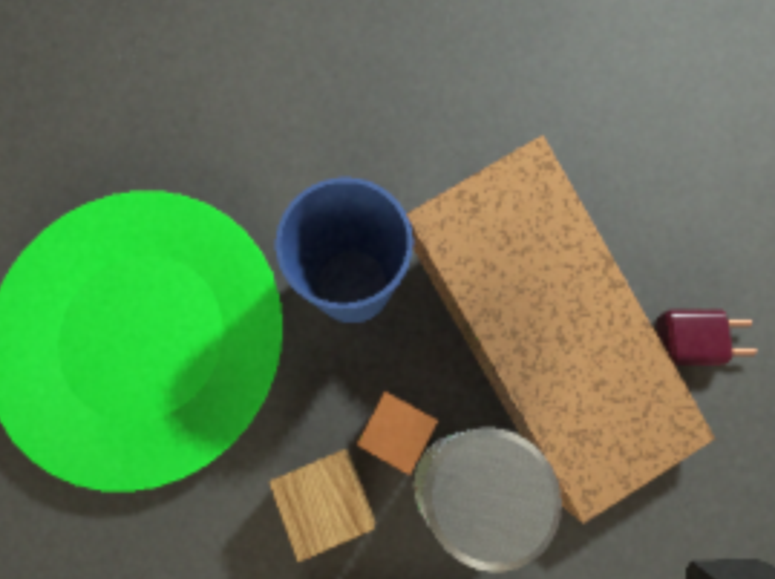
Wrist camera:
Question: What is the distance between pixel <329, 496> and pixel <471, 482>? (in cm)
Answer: 10.5 centimetres

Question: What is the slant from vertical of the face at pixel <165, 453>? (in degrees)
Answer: 70°

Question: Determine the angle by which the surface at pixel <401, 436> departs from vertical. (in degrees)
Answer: 90°

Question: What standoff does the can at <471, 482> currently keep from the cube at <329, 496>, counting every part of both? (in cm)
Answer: 2.9 centimetres

